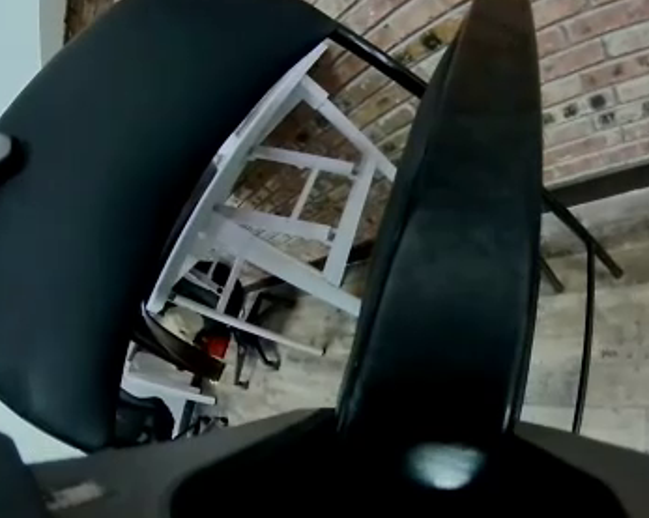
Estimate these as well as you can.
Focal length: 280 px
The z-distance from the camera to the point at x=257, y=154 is 24.2 in.
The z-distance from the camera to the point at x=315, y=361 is 50.0 in.
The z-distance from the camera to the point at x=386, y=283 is 3.1 in.
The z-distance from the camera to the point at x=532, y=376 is 21.0 in.
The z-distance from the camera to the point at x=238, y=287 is 61.6 in.
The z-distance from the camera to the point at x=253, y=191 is 44.2 in.
